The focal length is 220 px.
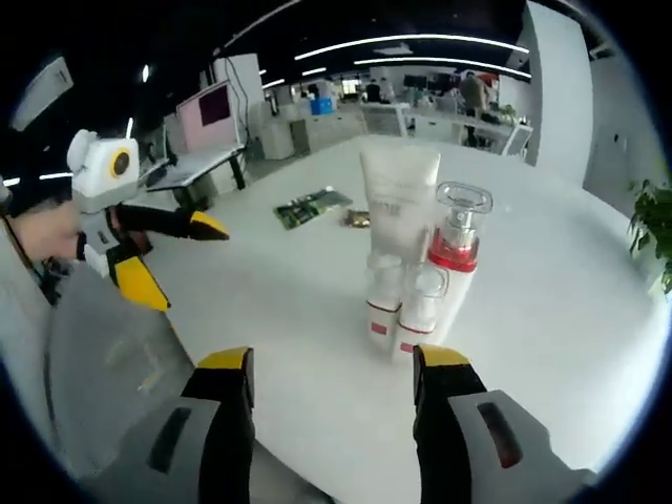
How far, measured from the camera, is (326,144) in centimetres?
276.2

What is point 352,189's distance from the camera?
534mm

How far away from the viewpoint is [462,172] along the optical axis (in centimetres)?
57.0

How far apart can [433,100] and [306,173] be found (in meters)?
4.006

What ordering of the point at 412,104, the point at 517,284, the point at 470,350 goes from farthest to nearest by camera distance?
the point at 412,104 > the point at 517,284 > the point at 470,350

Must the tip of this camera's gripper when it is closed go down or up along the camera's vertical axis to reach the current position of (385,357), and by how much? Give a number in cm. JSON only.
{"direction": "down", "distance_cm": 5.5}

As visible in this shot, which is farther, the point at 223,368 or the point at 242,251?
the point at 242,251

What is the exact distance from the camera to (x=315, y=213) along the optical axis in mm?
459

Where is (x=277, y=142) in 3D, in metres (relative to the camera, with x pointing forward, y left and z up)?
(3.300, 0.915, 1.829)

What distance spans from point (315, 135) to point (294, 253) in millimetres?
2895

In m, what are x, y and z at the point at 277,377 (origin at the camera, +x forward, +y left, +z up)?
(0.206, 0.059, -0.134)

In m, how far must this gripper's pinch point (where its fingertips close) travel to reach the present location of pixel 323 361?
0.110

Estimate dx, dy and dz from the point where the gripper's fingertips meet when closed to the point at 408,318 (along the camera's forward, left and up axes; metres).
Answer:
(0.016, -0.042, 0.009)

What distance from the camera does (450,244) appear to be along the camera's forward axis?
0.133 meters

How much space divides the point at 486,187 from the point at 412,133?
1955 millimetres

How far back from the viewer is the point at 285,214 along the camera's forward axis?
477 mm

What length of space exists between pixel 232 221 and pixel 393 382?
482 millimetres

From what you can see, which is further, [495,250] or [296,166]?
[296,166]

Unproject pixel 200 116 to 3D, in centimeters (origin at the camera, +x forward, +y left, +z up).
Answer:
(58.4, 47.8, 49.1)

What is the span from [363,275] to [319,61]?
241.94 inches

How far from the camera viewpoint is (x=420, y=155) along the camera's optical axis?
12.8 cm

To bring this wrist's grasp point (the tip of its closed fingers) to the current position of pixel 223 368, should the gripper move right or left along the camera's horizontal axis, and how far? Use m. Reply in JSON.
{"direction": "left", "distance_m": 0.060}

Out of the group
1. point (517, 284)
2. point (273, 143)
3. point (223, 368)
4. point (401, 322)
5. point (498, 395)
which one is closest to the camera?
point (498, 395)

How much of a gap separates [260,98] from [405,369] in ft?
16.067

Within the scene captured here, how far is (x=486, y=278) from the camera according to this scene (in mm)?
263

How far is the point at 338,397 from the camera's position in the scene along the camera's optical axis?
184 mm

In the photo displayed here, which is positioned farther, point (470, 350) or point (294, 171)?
point (294, 171)
